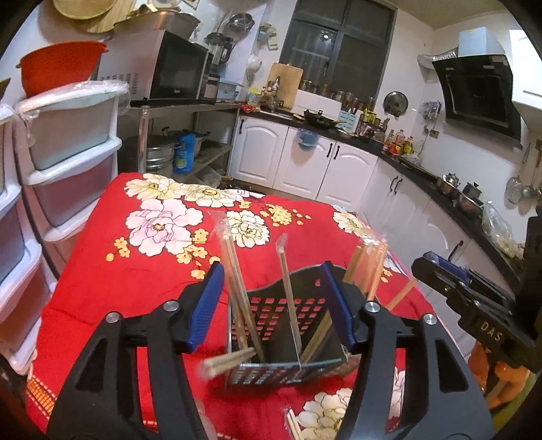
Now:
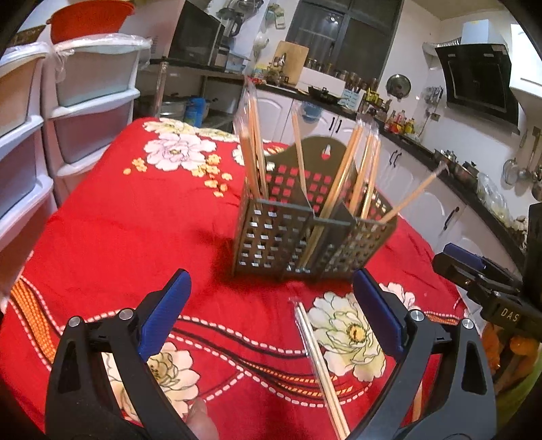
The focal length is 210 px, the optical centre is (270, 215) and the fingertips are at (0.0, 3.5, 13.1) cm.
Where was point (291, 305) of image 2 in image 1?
[281, 414]
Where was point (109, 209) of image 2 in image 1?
[95, 309]
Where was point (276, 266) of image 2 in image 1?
[267, 383]
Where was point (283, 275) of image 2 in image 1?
[274, 386]
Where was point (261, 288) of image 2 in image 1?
[253, 399]
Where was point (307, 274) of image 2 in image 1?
[298, 382]
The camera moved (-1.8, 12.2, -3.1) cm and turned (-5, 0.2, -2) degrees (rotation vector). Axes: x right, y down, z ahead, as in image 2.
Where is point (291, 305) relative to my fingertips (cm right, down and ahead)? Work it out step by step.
Same point in image 1: (281, 414)
Lens distortion: too large to triangulate
Depth by eye ≈ 22.0 cm
Right of the camera ≈ 2.3 cm
Down from the camera ≈ 10.1 cm
Offset = (right, down, depth) − fingertips = (2.3, 10.1, 22.0) − (0.0, 3.5, 13.1) = (2.3, 6.6, 8.9) cm
Between the fingers? no
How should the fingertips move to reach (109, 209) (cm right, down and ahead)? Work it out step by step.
Same point in image 1: (95, 309)
Lens distortion: too large to triangulate
Depth by eye ≈ 23.9 cm
Right of the camera ≈ -23.4 cm
Down from the camera ≈ -0.9 cm
Offset = (right, down, depth) − fingertips = (-23.4, -0.9, 23.9) − (0.0, 3.5, 13.1) = (-23.4, -4.4, 10.8) cm
Between the fingers? no
